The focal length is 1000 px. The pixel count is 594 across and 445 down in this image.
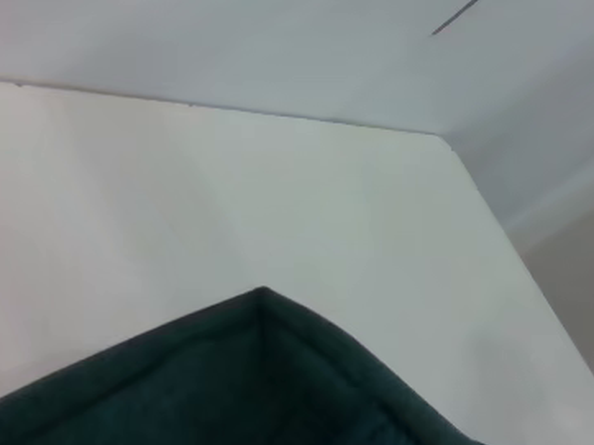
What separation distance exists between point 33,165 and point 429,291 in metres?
0.327

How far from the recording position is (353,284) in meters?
0.632

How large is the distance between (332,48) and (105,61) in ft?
0.531

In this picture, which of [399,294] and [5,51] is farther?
[399,294]

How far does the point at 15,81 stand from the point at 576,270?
3.866ft

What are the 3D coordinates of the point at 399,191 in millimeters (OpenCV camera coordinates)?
(78, -24, 758)

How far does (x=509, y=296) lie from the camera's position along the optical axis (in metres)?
0.803

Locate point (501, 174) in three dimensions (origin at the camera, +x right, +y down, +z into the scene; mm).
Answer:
(226, -53, 1098)

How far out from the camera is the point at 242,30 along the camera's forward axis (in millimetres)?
544

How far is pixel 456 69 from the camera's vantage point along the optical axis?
0.753m

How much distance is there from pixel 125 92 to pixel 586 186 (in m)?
0.937

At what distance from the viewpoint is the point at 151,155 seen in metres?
0.544

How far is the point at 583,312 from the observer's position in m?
1.509

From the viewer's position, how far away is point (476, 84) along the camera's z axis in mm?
799

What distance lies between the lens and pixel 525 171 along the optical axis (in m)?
1.134

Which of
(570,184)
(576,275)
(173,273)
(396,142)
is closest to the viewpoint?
(173,273)

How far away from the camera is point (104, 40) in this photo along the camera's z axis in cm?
49.1

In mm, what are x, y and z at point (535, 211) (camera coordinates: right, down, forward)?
(324, -16, 1347)

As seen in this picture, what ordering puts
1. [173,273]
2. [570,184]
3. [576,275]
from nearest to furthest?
1. [173,273]
2. [570,184]
3. [576,275]

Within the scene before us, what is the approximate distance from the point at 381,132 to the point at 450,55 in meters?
0.100

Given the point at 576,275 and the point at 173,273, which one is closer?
the point at 173,273

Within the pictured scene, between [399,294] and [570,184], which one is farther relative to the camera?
[570,184]

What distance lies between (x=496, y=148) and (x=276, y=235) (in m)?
0.458
